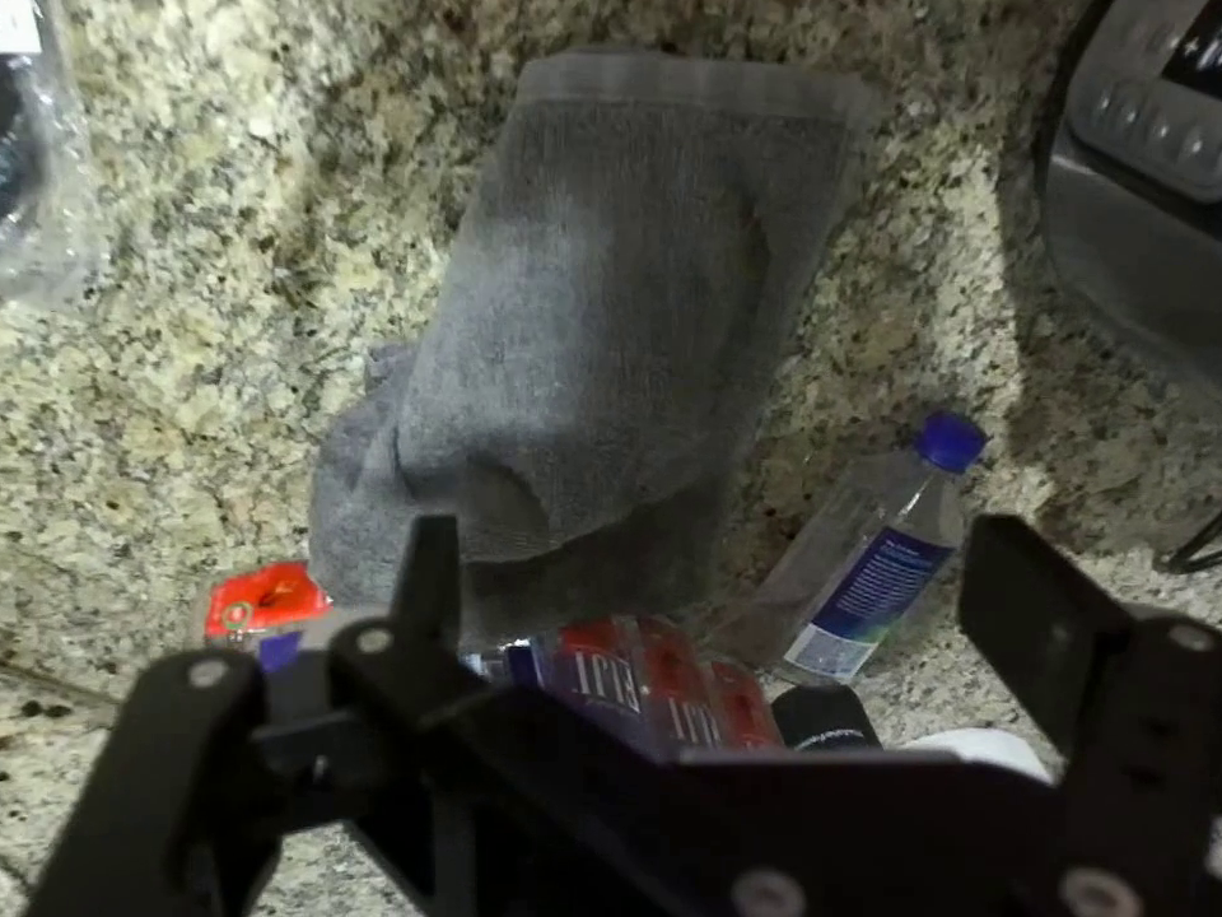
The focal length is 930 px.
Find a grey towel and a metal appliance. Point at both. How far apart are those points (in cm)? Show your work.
Grey towel: pixel (601, 305), depth: about 39.7 cm
Metal appliance: pixel (1174, 279), depth: about 34.2 cm
Offset across the image: about 20.6 cm
Depth offset = 39.7 - 34.2 = 5.5 cm
Straight-line distance = sqrt(offset across the image^2 + depth offset^2) = sqrt(20.6^2 + 5.5^2) = 21.3 cm
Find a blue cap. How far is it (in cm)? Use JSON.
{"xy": [952, 442], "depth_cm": 48.1}
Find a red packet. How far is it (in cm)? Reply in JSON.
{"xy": [264, 600], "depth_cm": 49.3}
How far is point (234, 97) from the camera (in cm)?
39.2
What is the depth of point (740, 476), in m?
0.536
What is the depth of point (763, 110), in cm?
37.8
